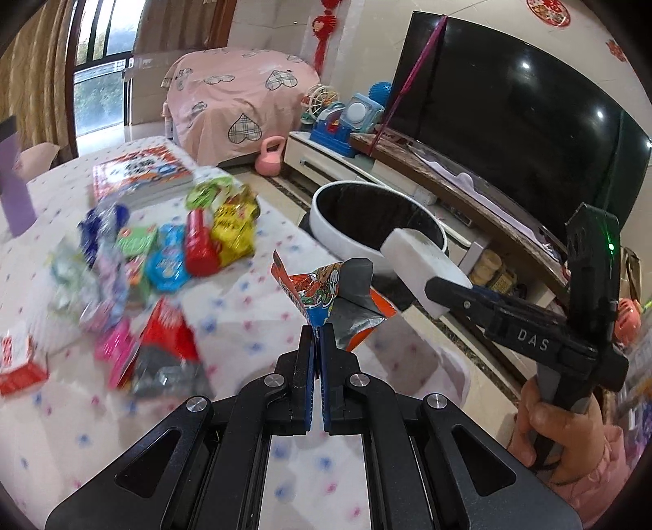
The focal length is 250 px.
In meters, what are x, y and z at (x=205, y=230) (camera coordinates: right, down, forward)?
(-0.112, -0.038, 0.245)

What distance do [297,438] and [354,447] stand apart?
0.140 ft

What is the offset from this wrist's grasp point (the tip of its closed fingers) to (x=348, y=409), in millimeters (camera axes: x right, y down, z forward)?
(11, 9, -62)

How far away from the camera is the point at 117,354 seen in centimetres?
11.1

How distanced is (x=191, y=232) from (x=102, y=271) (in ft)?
0.412

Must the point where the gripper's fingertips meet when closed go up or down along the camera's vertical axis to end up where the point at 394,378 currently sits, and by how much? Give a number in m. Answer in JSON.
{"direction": "down", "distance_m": 0.061}

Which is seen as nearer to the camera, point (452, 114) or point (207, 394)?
point (207, 394)

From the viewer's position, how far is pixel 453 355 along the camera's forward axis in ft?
0.755

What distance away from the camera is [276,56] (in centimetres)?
131.6

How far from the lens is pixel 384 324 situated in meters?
0.236

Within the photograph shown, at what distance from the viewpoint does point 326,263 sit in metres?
0.280

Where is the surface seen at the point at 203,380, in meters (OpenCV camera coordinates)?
(-0.082, 0.084, 0.162)

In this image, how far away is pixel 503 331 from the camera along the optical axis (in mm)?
105

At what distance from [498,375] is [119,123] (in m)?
4.383

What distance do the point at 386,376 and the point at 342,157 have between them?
1137 mm

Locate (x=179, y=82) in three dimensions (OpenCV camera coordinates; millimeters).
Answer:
(-995, -1372, 1288)

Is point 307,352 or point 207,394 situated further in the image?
point 207,394

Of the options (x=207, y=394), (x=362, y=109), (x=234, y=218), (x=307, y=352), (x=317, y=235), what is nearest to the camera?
(x=307, y=352)

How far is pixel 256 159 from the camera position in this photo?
148.4 centimetres

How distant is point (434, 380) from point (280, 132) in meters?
1.554

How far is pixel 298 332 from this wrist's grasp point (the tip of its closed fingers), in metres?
0.086

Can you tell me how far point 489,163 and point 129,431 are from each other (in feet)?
3.980

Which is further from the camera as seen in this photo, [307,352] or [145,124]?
[145,124]

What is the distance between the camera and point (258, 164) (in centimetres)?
146.4

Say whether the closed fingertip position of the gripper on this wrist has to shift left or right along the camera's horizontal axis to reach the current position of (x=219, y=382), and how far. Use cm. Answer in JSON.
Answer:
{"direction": "left", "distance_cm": 7.0}

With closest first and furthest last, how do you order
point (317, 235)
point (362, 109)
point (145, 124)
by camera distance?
point (317, 235) < point (362, 109) < point (145, 124)

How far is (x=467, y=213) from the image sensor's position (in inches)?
30.89
